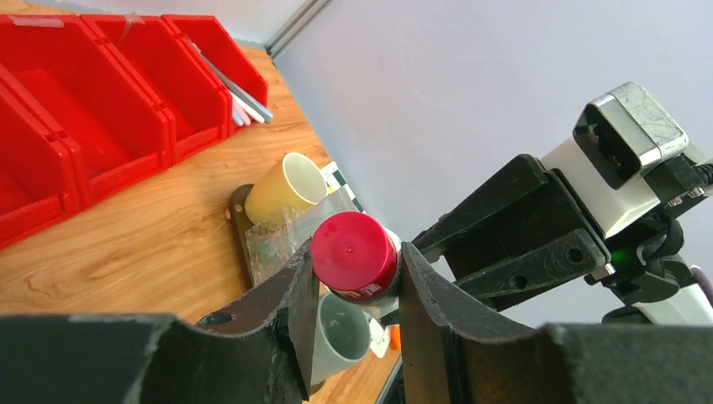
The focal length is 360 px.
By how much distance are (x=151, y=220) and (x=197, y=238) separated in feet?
0.19

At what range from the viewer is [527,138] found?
0.73m

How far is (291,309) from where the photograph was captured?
0.267 ft

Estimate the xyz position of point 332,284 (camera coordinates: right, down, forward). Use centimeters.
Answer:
(-1.0, 2.5, 11.6)

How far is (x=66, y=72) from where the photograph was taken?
0.41 m

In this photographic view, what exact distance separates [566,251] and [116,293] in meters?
0.40

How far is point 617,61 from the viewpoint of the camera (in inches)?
25.26

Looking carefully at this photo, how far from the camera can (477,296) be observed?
0.20 meters

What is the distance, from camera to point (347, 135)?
887mm

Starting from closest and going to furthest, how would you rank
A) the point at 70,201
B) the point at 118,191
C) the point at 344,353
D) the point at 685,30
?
the point at 70,201 → the point at 118,191 → the point at 344,353 → the point at 685,30

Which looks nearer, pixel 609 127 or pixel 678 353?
pixel 678 353

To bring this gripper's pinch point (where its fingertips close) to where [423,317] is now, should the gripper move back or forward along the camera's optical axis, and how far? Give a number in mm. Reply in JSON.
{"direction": "back", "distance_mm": 65}

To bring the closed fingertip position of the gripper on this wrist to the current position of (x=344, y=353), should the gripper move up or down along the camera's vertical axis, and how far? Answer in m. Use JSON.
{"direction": "down", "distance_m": 0.166}

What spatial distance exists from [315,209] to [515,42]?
0.54 m

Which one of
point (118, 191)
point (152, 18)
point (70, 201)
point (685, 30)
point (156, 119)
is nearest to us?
point (70, 201)

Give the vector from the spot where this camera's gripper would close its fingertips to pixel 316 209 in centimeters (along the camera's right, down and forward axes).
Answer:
(-5.5, -1.2, 29.5)

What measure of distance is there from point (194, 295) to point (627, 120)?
44.0 cm

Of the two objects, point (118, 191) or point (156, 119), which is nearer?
point (118, 191)

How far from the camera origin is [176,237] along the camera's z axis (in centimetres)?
44.5

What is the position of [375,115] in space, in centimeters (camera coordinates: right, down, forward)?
(2.9, -20.8, 84.6)

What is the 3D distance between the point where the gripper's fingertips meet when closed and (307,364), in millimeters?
56

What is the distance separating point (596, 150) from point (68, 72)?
20.90 inches

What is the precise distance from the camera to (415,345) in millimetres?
96

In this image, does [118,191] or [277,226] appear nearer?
[118,191]

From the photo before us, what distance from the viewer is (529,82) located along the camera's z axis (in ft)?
2.31

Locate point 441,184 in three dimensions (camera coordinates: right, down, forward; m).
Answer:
(0.177, -0.047, 0.826)

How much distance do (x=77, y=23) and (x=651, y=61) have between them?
2.761 feet
